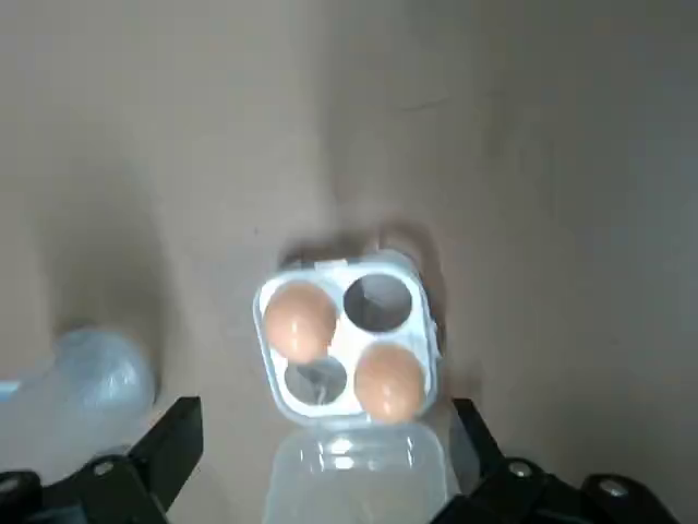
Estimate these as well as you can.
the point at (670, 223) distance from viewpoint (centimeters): 24.2
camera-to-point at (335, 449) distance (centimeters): 28.3
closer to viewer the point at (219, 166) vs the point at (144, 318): point at (219, 166)
